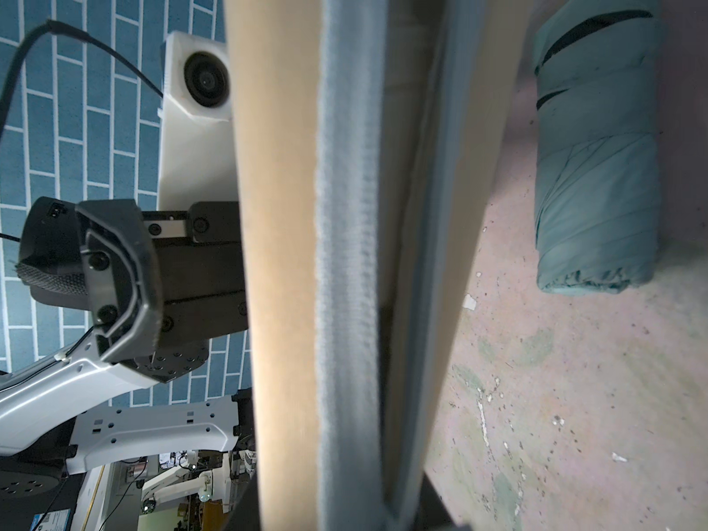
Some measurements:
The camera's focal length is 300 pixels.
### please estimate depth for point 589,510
about 0.187 m

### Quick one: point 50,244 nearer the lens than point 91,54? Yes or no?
yes

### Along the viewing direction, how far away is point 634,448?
about 0.173 m

